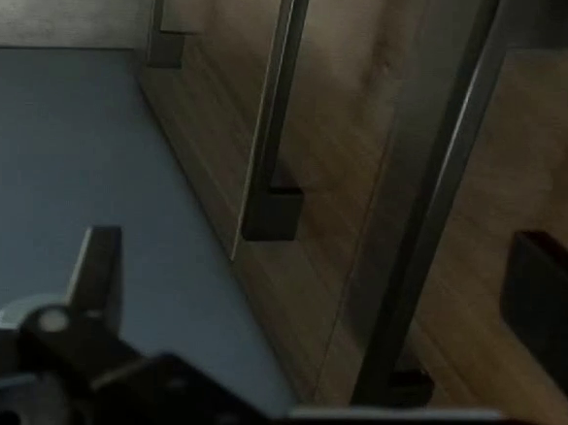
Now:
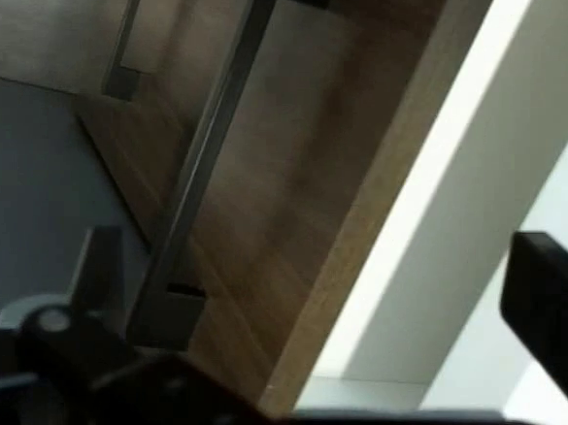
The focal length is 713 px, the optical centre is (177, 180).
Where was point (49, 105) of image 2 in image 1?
[106, 70]
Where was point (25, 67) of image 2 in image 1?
[76, 31]
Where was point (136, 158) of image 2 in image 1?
[195, 135]
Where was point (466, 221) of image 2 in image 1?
out of view
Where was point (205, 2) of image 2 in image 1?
out of view
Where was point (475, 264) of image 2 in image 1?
out of view
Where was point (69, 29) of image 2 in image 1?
out of view
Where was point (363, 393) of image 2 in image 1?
out of view
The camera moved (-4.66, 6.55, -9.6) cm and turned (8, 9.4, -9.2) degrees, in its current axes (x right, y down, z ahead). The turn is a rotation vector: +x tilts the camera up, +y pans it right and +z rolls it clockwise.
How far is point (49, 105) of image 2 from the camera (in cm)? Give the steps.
Match in image 1: (106, 70)
Lens distortion: small
Without the rotation = (106, 70) rotated by (-8, -9.4, 9.2) degrees = (-2, 149)
Disparity in x = -2 − 49 = -51 px
Pixels from centre = -2 − 177 = -179 px
Depth = (focal length × move right − pixels from centre × move ahead) / disparity = (713 × (-4.66) − (-179) × (-9.6)) / (-51) = (-3322.58 − 1718.4) / (-51) = -5040.98 / (-51) = 98.8 cm
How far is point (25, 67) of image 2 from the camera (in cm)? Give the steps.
Match in image 1: (76, 31)
Lens distortion: small
Without the rotation = (76, 31) rotated by (-8, -9.4, 9.2) degrees = (-26, 105)
Disparity in x = -26 − 25 = -51 px
Pixels from centre = -26 − 177 = -203 px
Depth = (focal length × move right − pixels from centre × move ahead) / disparity = (713 × (-4.66) − (-203) × (-9.6)) / (-51) = (-3322.58 − 1948.8) / (-51) = -5271.38 / (-51) = 103.4 cm
